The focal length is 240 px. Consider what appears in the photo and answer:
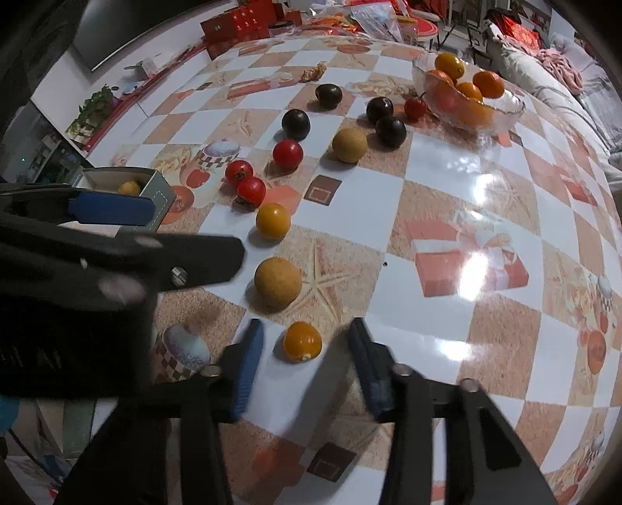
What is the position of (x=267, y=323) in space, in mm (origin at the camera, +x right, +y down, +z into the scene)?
(-22, 34, 137)

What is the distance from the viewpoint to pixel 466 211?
14.2 centimetres

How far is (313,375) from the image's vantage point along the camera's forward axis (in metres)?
0.122

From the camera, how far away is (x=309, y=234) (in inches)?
6.04

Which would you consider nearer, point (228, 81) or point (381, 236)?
point (381, 236)

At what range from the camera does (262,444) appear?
0.110 meters

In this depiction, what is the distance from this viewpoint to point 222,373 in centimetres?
7.7

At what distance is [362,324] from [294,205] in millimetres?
95

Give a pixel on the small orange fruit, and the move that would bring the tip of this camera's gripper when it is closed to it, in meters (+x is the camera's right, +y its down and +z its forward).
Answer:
[302,342], offset (-0.002, 0.001, -0.015)

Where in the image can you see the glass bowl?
(505,113)

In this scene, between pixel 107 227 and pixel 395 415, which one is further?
pixel 107 227

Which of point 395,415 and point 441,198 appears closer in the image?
point 395,415

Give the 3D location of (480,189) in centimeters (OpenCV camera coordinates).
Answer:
(14.0, -6.1, 14.7)

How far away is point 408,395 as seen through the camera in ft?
0.206

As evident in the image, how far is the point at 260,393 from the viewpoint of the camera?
122 millimetres

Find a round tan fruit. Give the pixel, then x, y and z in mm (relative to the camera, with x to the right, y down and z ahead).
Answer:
(277, 282), at (-15, 9, 124)

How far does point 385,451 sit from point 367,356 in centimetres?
7.2

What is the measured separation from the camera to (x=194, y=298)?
0.149m

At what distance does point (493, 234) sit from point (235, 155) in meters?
0.223

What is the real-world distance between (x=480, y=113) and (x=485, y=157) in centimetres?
4.4

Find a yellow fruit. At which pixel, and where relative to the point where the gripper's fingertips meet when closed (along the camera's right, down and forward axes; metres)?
(273, 220), offset (-0.020, -0.063, 0.011)
